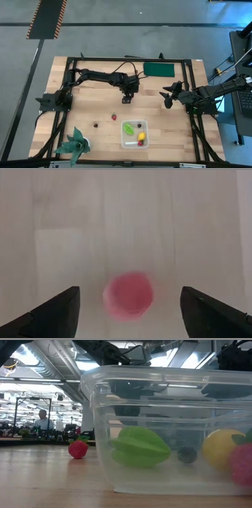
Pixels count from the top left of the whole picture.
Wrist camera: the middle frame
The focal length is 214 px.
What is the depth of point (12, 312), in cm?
14.2
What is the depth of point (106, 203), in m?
0.145
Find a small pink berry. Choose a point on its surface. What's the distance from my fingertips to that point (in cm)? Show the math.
Where the fingertips would meet: pixel (132, 296), depth ≈ 11.0 cm
Small pink berry: pixel (128, 294), depth ≈ 14.3 cm
Forward = object depth - fingertip depth = 14.3 - 11.0 = 3.3 cm
Right of the fingertips ≈ 0.1 cm
Down from the fingertips ≈ 0.5 cm
Distance = √(forward² + right² + down²) = √(3.3² + 0.1² + 0.5²) = 3.3 cm
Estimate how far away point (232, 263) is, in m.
0.146
